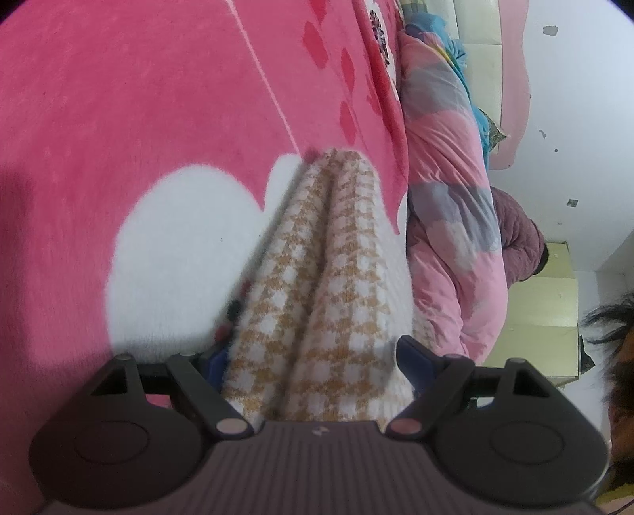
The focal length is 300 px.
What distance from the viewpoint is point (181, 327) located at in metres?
0.094

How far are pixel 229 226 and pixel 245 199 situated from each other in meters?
0.017

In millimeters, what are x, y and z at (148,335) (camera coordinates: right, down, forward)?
(-53, 21, 80)

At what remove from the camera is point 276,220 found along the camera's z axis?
150 millimetres

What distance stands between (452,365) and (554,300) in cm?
234.4

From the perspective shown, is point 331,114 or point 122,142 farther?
point 331,114

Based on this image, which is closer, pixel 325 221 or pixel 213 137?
pixel 213 137

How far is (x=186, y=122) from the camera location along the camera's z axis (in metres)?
0.084

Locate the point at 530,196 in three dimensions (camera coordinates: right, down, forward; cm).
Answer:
(137.7, -47.9, 152.3)

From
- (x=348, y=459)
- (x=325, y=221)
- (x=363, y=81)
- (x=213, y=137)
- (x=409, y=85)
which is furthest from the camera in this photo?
(x=409, y=85)

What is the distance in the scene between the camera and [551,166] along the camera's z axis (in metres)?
1.274

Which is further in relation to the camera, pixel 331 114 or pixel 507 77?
pixel 507 77

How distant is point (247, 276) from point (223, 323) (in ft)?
0.081

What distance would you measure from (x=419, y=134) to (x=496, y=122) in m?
1.024

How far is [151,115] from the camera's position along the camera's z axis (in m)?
0.070

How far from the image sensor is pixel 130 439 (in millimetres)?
49

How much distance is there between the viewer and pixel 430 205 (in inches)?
21.10

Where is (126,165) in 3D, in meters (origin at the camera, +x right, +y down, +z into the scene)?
(-0.053, -0.029, 0.065)

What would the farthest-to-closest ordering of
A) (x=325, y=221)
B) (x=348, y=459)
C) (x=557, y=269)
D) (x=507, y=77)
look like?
(x=557, y=269)
(x=507, y=77)
(x=325, y=221)
(x=348, y=459)

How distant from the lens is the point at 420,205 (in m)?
0.551

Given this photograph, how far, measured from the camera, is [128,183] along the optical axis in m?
0.067

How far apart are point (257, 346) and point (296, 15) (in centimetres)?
20.2

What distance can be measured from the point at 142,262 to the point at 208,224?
3.2 cm
